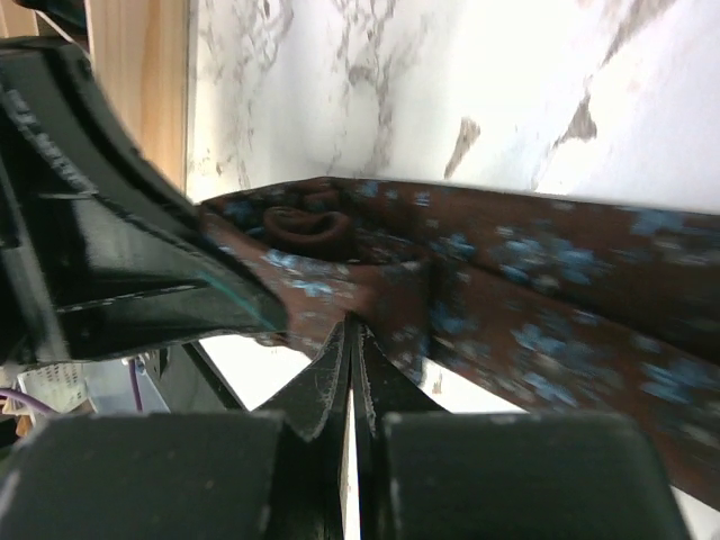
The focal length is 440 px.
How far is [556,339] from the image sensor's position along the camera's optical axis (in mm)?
121

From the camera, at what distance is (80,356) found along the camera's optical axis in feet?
0.525

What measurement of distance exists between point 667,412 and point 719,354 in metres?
0.017

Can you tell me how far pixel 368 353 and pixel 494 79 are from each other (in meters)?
0.086

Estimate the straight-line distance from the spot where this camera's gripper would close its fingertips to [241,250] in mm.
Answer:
48

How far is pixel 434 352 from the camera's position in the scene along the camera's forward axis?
6.34 inches

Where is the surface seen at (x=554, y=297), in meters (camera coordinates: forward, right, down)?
(0.123, 0.055, 0.007)

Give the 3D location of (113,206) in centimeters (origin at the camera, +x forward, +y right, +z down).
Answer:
(14.1, -7.9, -2.1)

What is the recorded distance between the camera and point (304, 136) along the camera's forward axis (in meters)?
0.196

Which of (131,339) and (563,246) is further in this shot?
(131,339)

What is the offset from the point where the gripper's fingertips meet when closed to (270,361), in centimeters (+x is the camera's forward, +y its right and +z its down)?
(12.9, -5.3, 3.6)

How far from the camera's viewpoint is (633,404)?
108mm

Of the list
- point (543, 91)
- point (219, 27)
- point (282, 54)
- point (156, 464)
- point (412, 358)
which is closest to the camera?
point (156, 464)

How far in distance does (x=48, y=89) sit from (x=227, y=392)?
271 millimetres

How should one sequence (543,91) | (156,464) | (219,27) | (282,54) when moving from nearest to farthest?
(156,464)
(543,91)
(282,54)
(219,27)

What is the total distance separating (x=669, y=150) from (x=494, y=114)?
0.153ft

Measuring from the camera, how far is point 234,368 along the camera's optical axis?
0.323 meters

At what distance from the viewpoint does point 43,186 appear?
133 millimetres

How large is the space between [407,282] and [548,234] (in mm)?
43

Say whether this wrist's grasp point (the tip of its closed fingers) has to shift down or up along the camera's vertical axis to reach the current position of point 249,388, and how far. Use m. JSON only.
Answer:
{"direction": "down", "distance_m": 0.063}

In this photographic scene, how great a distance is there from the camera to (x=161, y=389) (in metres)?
0.467

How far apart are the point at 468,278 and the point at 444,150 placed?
0.043 meters

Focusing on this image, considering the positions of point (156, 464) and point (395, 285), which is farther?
point (395, 285)

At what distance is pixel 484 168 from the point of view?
0.136 metres

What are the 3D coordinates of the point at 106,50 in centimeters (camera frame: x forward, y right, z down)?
(22.3, -12.9, -11.3)

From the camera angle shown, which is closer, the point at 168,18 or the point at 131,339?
the point at 131,339

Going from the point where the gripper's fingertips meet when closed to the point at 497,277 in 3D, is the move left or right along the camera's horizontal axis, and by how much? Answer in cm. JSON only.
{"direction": "right", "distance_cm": 4.4}
